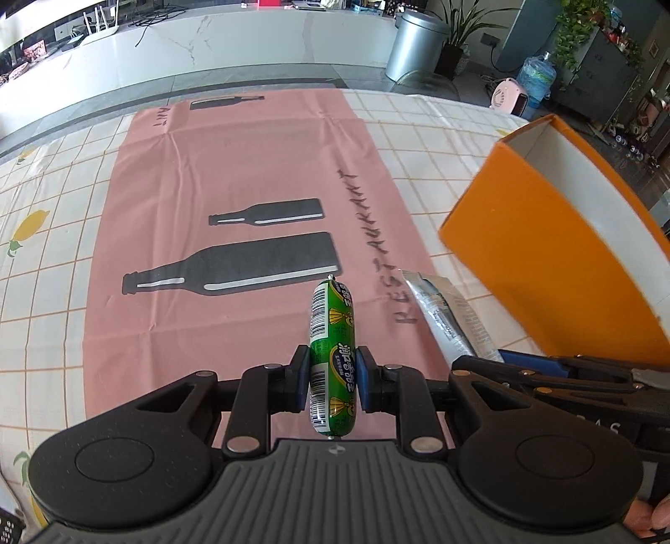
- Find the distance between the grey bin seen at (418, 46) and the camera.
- It's 1188 mm away.
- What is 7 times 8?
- It is 56.
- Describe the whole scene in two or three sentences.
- A black two-jawed gripper holds a green packaged stick over a table with a checked, lemon-print cloth and a pink sheet showing bottle outlines. An open orange box and a silvery packet are on the right, near a second black gripper. Behind the table are a pale counter, a grey bin, plants and a large water bottle.
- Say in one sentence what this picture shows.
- A black gripper holds a small green wrapped stick above a table covered with a checked cloth and a pink sheet printed with dark bottle shapes.
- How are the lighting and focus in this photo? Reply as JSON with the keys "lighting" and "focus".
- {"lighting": "bright", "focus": "mostly sharp"}
